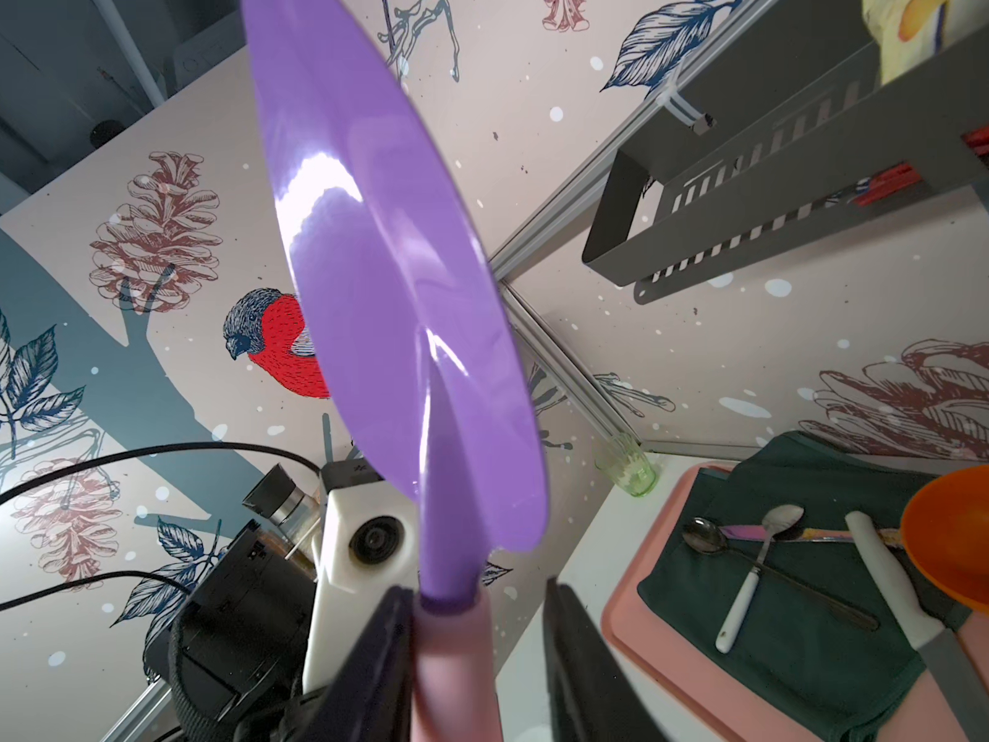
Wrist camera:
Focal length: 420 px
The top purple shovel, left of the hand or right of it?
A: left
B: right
A: left
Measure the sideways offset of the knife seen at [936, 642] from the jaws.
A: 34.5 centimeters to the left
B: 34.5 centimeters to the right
B: 34.5 centimeters to the right
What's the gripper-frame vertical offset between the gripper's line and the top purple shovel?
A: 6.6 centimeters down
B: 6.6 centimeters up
B: 6.6 centimeters up
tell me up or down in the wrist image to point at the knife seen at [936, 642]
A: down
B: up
A: down
